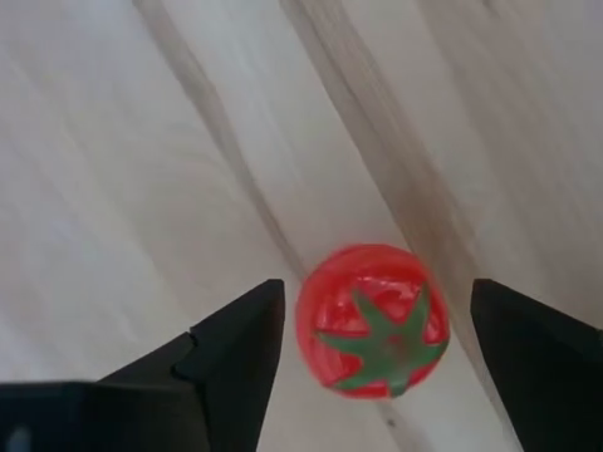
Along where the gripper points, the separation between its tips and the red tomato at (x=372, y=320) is 13 mm.
